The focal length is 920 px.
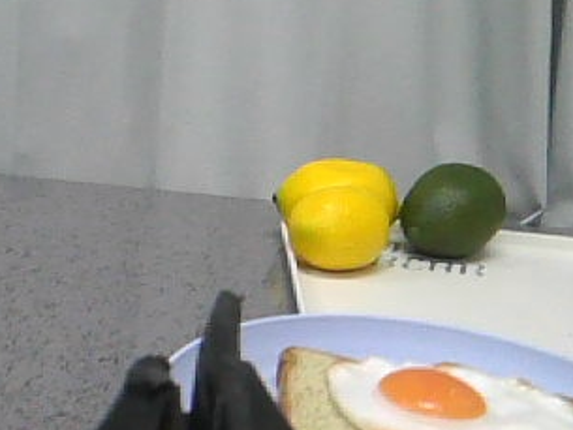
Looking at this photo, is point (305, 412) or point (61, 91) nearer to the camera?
point (305, 412)

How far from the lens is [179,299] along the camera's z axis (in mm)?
534

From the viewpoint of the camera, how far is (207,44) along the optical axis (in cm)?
76.7

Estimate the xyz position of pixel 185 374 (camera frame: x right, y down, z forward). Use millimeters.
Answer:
(-42, 66, 377)

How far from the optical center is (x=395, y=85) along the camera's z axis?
79.1 centimetres

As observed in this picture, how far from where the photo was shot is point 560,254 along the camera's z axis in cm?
72.7

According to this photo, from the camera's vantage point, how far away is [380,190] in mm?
647

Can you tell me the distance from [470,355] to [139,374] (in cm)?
35.4

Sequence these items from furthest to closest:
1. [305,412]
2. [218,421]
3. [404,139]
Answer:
[404,139] → [305,412] → [218,421]

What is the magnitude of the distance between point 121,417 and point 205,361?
27mm

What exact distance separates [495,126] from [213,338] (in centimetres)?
70.6

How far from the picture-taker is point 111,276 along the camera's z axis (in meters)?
0.559

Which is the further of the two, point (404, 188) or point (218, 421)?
point (404, 188)

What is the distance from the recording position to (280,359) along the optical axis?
16.14 inches

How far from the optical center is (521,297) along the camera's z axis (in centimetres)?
61.7

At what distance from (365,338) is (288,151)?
0.370 meters

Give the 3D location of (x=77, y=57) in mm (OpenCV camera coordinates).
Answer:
(-174, -132, 759)

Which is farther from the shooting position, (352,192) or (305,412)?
(352,192)

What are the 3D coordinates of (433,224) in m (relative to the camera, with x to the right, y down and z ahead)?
(0.101, 0.007, 0.655)

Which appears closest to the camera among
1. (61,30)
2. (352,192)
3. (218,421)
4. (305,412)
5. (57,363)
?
(218,421)

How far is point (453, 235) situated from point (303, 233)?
0.120m

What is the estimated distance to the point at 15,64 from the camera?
2.477ft

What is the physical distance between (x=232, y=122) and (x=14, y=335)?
1.228 ft
